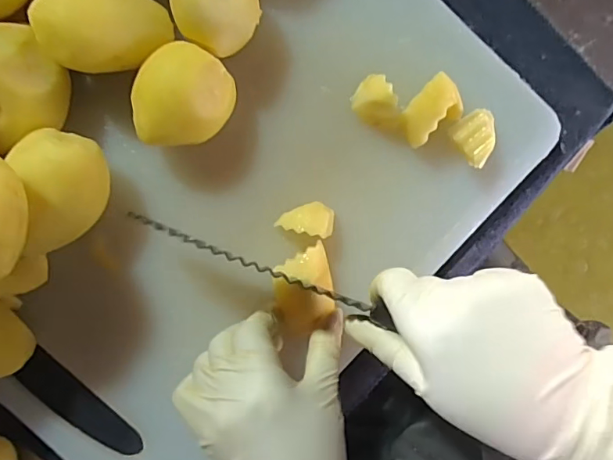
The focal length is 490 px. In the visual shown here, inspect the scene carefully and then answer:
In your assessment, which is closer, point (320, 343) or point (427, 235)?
point (320, 343)

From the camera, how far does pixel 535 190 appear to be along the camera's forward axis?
0.336 metres

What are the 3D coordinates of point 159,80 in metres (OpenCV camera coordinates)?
(-0.080, -0.082, 0.273)

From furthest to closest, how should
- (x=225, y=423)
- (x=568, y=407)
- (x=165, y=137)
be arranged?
1. (x=165, y=137)
2. (x=225, y=423)
3. (x=568, y=407)

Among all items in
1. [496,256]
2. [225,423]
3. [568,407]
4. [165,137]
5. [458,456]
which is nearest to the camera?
[568,407]

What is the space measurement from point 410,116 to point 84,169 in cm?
19.5

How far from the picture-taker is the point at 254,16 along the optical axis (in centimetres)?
29.9

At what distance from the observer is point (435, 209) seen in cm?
32.7

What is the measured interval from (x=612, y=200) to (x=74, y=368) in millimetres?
864

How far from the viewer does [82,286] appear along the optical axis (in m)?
0.327

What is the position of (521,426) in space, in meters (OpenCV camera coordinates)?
(0.094, 0.086, 0.210)

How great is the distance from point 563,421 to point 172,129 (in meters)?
0.243

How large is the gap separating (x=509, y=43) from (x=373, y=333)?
0.732 ft

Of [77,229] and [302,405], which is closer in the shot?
[302,405]

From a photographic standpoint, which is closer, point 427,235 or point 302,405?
point 302,405

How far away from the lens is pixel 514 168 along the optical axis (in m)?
0.325

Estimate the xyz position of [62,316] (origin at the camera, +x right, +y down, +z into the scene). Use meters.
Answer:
(-0.160, 0.057, 0.327)

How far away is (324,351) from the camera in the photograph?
29.0cm

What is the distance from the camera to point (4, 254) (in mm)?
245

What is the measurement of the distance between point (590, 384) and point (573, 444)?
0.027m

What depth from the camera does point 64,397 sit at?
0.334 metres

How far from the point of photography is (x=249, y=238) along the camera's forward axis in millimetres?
323

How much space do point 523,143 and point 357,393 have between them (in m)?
0.204
